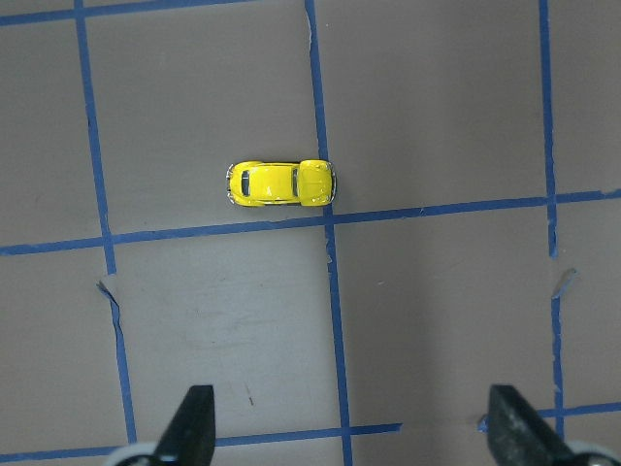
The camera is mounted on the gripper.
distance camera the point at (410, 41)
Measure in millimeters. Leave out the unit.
472
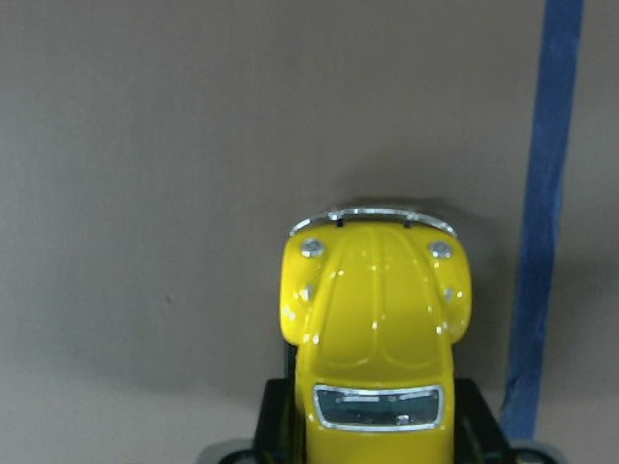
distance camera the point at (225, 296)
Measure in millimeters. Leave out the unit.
164
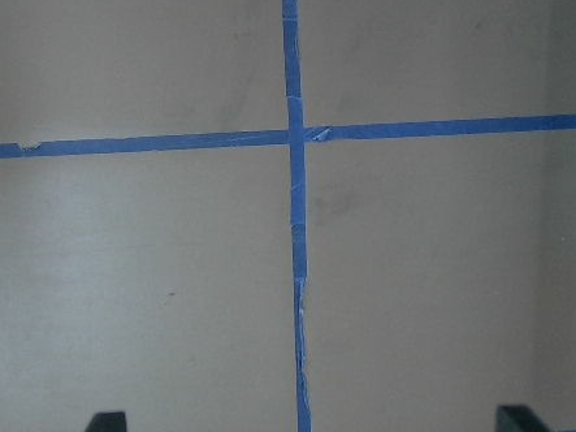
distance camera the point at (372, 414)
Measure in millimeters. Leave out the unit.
466
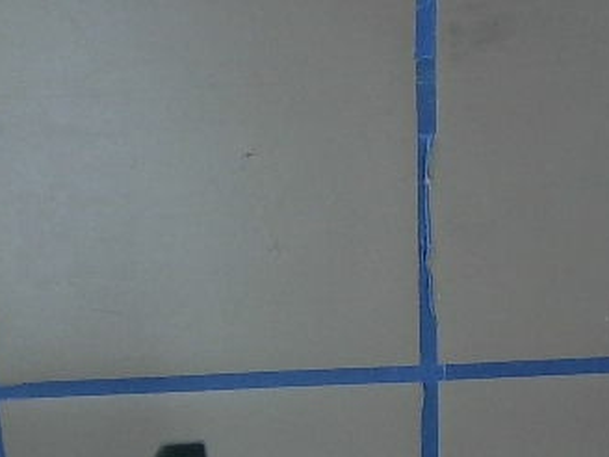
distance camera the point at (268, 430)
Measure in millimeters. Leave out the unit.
513
